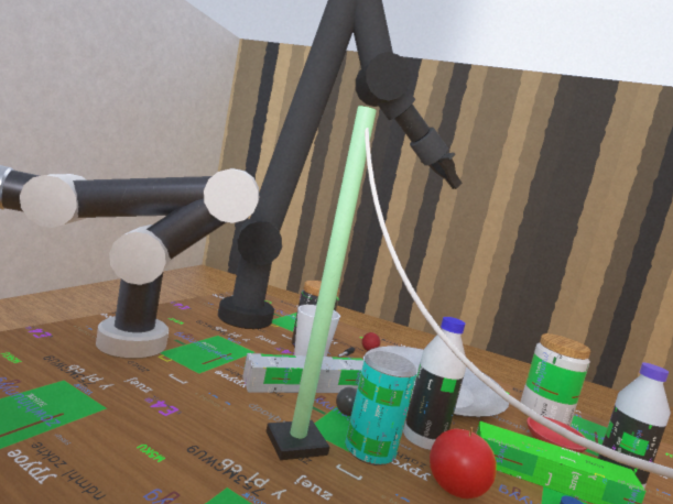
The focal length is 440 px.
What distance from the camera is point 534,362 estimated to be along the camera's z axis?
754 mm

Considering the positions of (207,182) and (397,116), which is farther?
(397,116)

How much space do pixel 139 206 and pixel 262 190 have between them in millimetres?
261

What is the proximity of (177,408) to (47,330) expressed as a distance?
0.299 metres

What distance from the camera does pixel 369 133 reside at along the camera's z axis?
0.481m

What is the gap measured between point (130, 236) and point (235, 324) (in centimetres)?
30.9

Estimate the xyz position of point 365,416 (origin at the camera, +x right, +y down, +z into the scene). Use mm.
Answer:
(34, 196, 531)

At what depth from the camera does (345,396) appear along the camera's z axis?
0.625 metres

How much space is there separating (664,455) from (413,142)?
0.703 metres

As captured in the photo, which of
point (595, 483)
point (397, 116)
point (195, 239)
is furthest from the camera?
point (397, 116)

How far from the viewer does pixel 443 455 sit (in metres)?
0.500

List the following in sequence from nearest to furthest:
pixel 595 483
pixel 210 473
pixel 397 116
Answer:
1. pixel 210 473
2. pixel 595 483
3. pixel 397 116

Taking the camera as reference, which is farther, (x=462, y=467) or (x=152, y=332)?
(x=152, y=332)

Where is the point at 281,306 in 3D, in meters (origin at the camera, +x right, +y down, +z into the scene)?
(-0.134, 0.133, 1.084)

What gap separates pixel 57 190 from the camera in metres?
0.660

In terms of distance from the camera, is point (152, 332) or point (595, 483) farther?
point (152, 332)

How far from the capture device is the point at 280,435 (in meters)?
0.532

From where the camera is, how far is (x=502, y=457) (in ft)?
1.890

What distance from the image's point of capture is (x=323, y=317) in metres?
0.510

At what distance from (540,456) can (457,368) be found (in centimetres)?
14.7

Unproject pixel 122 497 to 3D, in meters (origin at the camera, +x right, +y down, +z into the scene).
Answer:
(-0.196, 0.226, 0.410)

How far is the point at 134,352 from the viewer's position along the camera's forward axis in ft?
2.184

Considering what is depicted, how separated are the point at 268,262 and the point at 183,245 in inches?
8.92
